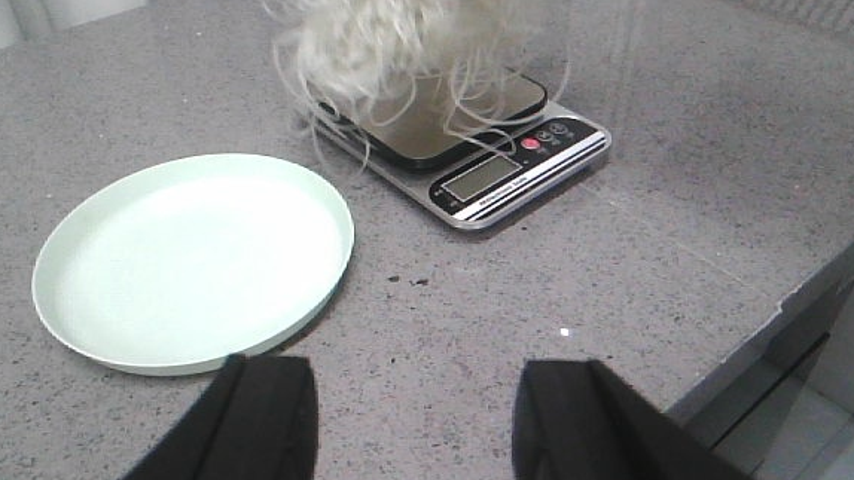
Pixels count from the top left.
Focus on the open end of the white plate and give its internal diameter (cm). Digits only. 17.5
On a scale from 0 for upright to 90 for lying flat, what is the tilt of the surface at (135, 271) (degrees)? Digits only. 89
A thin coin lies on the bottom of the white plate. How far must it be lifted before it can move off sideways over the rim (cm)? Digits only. 1.6
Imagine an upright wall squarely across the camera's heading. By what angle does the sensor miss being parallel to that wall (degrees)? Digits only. 41
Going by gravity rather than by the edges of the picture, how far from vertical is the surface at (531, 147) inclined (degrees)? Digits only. 87
